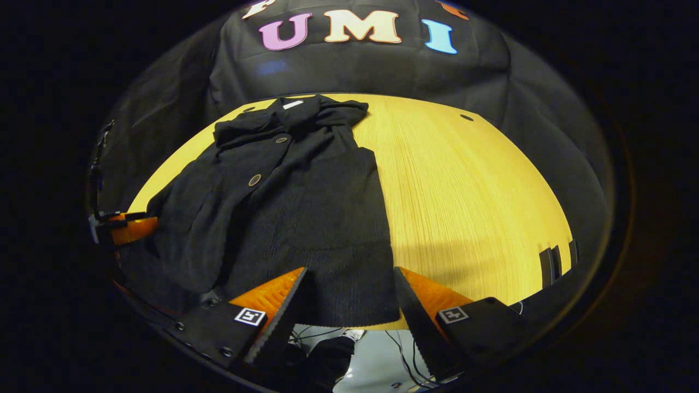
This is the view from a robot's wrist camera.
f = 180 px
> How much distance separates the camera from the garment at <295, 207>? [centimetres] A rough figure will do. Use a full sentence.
Measured from the camera, the garment at <295, 207> is 20 cm away.
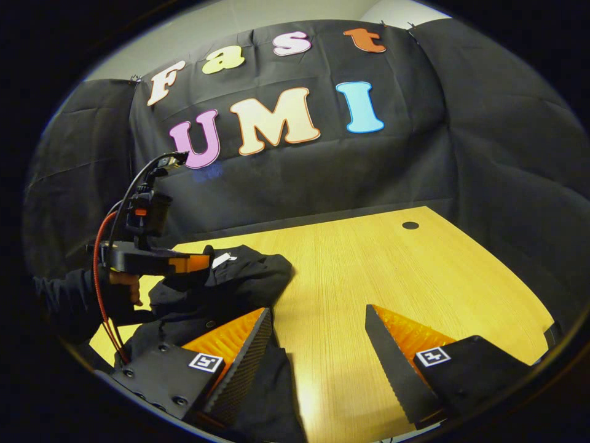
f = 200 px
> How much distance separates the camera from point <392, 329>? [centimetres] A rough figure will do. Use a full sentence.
Measured from the camera, point <392, 329> is 9 cm away.
